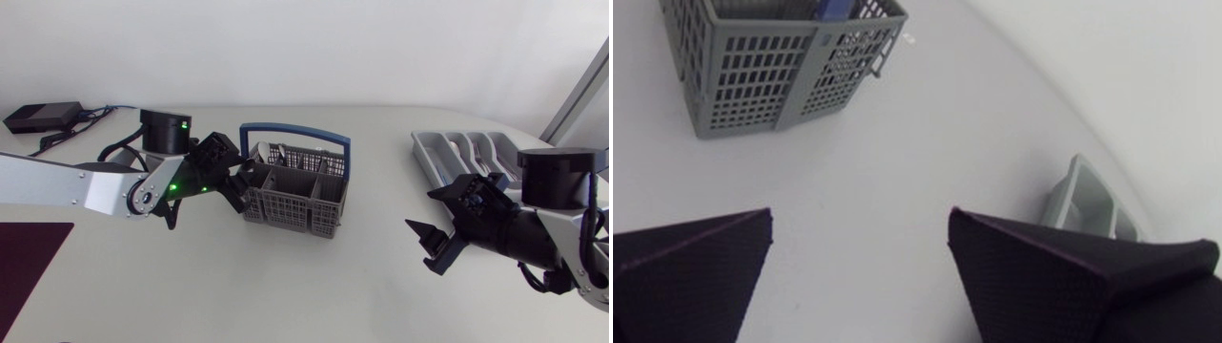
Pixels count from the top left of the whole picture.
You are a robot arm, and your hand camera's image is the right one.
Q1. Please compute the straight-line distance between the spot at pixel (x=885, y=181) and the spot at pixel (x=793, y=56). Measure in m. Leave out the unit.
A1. 0.145

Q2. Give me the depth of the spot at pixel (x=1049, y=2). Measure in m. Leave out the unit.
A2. 0.591

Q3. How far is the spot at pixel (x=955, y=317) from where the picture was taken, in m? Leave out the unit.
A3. 0.280

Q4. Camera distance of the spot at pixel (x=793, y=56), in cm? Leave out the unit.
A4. 20.6

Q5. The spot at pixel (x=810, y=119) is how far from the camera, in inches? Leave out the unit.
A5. 11.6

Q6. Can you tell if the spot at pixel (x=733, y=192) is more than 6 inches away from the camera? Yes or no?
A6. yes

